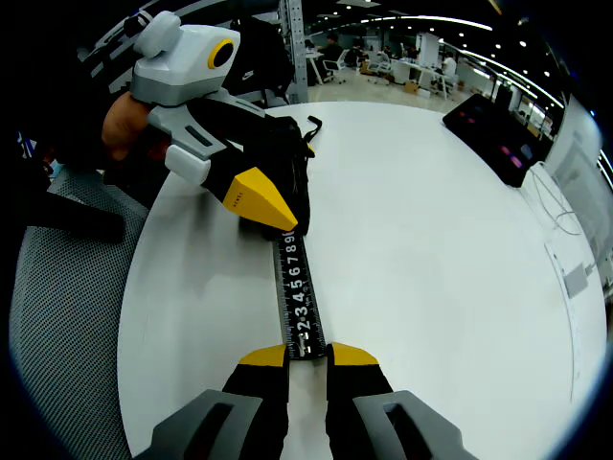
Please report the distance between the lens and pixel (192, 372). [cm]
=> I'd say 11.6 centimeters.
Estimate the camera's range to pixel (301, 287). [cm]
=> Estimated at 13.8 centimeters.
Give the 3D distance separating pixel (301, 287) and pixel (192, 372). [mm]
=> It comes to 114 millimeters.
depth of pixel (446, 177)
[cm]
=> 21.3 centimeters or so.
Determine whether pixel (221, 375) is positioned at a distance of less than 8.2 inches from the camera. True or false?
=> True
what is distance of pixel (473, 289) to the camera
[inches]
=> Roughly 5.3 inches.
